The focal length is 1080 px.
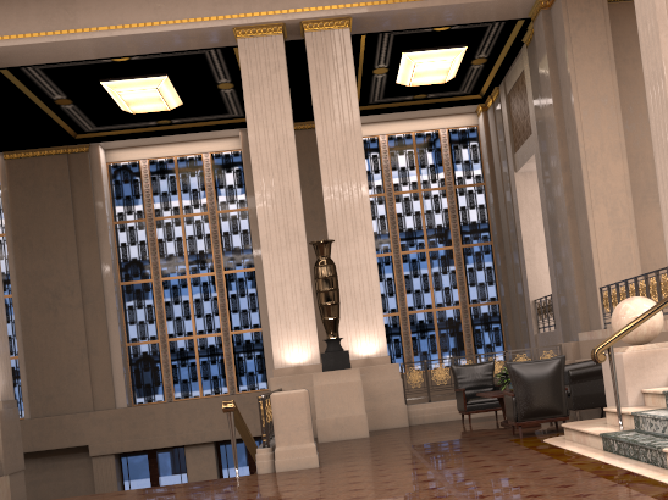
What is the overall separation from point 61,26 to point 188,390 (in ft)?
31.0

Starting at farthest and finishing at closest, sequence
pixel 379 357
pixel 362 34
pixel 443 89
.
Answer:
1. pixel 443 89
2. pixel 362 34
3. pixel 379 357

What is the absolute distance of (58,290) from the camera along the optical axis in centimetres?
2313

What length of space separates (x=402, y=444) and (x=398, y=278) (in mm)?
11383

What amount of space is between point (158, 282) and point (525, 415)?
1378 centimetres

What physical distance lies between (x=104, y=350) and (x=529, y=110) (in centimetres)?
1024

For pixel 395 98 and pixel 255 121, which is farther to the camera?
pixel 395 98

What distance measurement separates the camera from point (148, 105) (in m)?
20.7

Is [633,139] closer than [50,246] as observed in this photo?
Yes

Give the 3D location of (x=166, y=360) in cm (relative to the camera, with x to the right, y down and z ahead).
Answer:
(-363, 242, 2360)

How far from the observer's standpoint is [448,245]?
23.9m

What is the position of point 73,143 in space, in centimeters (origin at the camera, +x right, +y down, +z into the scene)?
(-547, -223, 2333)

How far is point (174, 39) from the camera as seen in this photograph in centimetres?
1713

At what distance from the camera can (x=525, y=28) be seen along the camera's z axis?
1846cm

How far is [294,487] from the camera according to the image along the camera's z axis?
30.3 feet

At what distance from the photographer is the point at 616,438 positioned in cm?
857

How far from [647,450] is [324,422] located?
7.31m

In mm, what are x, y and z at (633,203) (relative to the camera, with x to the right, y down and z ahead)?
(4660, -734, 16576)

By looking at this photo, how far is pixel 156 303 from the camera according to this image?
77.9 feet

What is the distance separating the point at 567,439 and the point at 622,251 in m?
5.89

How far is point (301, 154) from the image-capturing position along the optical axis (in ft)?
77.0

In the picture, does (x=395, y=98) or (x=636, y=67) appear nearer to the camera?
(x=636, y=67)

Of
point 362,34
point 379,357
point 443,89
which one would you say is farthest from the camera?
point 443,89
